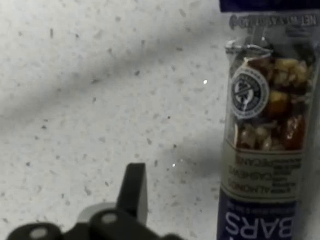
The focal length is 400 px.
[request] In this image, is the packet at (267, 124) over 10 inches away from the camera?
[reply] No
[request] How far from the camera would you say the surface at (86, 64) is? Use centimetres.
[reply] 17.4 centimetres
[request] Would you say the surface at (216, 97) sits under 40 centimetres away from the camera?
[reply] Yes
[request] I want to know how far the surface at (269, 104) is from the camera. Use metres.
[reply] 0.153 metres
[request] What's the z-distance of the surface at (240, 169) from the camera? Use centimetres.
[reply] 16.3 centimetres
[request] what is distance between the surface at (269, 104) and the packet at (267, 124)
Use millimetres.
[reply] 8 millimetres
